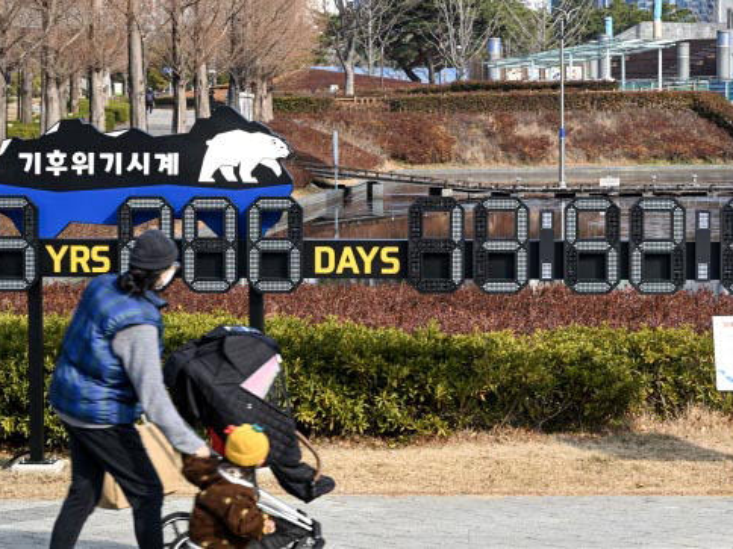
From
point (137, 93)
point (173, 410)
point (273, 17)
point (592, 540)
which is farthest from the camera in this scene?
point (273, 17)

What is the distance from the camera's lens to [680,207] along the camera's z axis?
35.5 feet

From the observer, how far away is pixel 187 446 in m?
6.51

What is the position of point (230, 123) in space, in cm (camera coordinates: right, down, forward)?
(-98, -109, 1088)

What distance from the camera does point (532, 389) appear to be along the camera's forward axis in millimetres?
11567

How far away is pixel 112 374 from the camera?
6.60 m

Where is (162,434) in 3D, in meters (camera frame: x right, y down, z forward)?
(-0.91, 0.71, 6.73)

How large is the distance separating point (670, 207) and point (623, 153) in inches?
2462

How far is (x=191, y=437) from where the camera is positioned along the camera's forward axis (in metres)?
6.53

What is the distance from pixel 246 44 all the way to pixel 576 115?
23.8 m

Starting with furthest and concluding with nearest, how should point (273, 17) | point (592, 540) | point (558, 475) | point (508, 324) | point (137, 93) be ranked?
point (273, 17)
point (137, 93)
point (508, 324)
point (558, 475)
point (592, 540)

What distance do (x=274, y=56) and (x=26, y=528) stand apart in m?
55.4

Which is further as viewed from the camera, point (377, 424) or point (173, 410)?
point (377, 424)

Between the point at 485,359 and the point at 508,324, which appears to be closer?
the point at 485,359

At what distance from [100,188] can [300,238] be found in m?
1.59

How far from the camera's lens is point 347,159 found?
67.5m

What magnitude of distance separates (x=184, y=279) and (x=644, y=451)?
3617mm

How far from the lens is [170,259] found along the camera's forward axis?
6.66 metres

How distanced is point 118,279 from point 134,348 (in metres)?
0.35

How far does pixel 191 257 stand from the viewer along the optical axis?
35.2 ft

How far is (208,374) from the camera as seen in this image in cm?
700

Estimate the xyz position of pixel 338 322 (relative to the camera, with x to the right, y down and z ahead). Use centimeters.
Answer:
(-24, 41, 1279)
